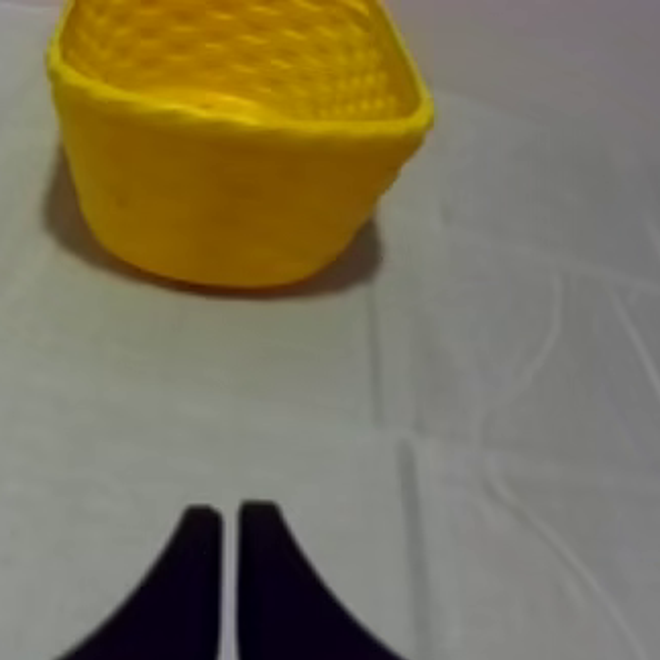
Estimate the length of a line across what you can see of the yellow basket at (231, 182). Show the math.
Actual size: about 15.9 cm
Opposite edges: (64, 143), (420, 143)
Apparent size = 420 - 64 = 356 px
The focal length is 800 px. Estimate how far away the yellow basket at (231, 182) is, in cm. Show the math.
Distance from the camera = focal length * actual size / apparent size = 800 * 15.9 / 356 = 35.7 cm
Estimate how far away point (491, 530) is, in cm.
33.3
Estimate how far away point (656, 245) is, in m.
0.54
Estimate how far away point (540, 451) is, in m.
0.37
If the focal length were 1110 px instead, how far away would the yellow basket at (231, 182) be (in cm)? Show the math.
Distance from the camera = focal length * actual size / apparent size = 1110 * 15.9 / 356 = 49.6 cm
